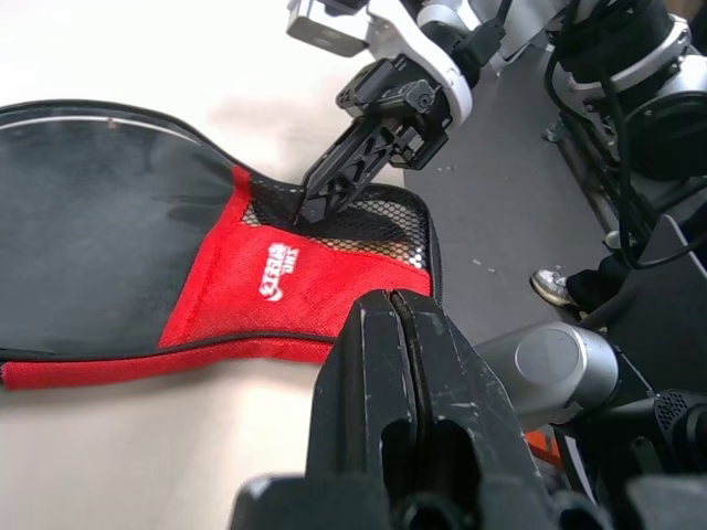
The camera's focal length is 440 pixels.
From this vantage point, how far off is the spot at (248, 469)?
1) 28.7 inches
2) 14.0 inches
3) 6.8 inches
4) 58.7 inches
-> 3
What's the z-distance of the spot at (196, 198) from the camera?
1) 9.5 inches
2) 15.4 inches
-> 1
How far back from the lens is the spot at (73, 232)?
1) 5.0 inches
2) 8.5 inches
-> 2
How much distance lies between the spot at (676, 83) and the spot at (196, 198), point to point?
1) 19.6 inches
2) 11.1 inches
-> 2
